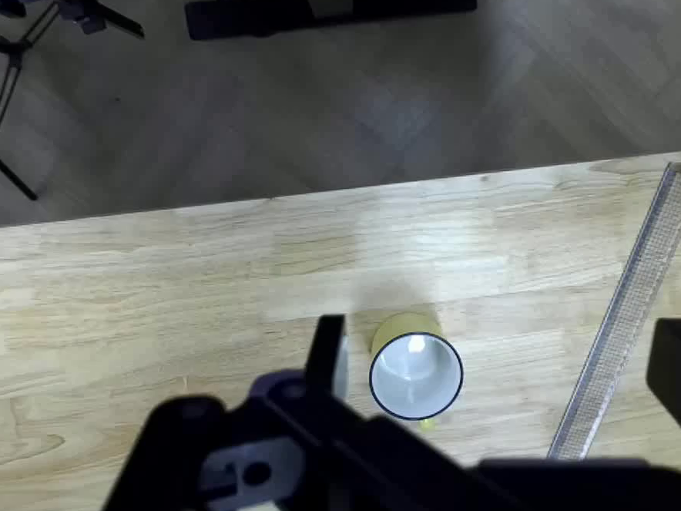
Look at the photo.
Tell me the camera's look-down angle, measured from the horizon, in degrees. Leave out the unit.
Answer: 78
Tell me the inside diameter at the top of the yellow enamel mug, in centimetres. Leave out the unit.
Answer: 9
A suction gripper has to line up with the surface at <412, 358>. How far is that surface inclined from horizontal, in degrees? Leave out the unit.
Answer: 2
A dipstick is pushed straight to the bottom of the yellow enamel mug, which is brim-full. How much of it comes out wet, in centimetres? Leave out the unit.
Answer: 8
